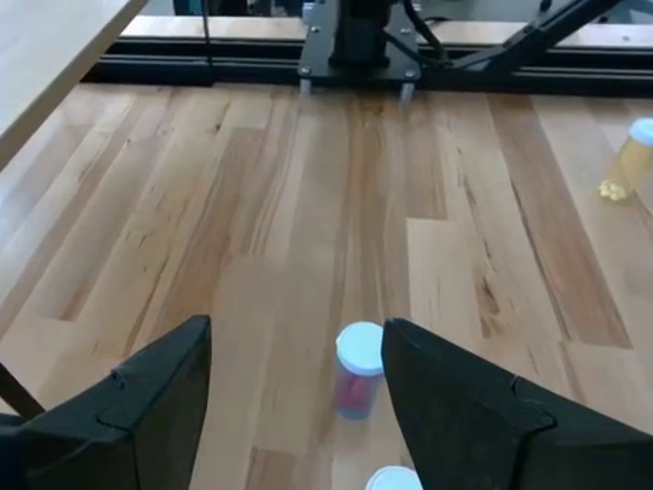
Input: From the jaws, how far left or right is the pink bottle at <358, 368>? Reply in plain English.
Output: Looks like 33 millimetres right.
Input: What distance along the pointing axis separates the jaws from the pink bottle at <358, 368>? Reply in plain English.
Output: Approximately 88 millimetres.
